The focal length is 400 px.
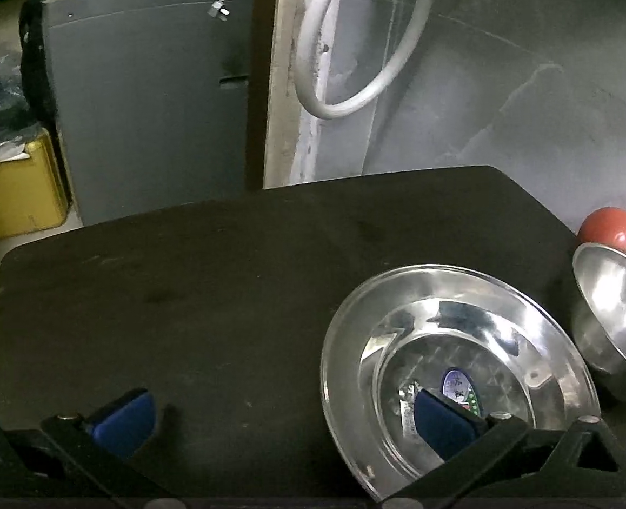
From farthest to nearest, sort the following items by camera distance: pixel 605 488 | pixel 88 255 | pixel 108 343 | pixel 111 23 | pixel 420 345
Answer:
pixel 111 23 → pixel 88 255 → pixel 420 345 → pixel 108 343 → pixel 605 488

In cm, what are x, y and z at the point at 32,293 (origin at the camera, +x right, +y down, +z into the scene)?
(-16.9, 2.0, 20.1)

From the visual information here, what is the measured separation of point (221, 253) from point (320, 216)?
0.08m

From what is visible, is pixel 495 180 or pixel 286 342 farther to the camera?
pixel 495 180

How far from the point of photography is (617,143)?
28.6 cm

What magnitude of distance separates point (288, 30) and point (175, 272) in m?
0.42

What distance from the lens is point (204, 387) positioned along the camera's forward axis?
179 mm

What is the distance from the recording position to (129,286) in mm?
218

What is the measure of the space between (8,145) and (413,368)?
135.0 cm

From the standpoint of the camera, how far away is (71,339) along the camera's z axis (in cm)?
18.3

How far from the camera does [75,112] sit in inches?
27.55

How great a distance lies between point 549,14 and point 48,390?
0.51 m

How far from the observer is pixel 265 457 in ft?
0.52

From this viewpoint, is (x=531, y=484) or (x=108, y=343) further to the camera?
(x=108, y=343)

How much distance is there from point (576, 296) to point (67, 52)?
0.86 meters

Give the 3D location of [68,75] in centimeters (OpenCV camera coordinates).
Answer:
(-47.6, -37.1, 63.9)

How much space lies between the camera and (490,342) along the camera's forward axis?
211 millimetres

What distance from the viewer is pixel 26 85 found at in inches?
38.58

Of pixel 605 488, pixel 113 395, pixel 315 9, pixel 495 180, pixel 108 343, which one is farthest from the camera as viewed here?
pixel 495 180

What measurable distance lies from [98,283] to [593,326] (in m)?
0.29

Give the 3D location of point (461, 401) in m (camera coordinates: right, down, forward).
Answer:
(0.079, 0.075, 0.190)

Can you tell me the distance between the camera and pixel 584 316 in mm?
194

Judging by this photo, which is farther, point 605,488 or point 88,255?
point 88,255
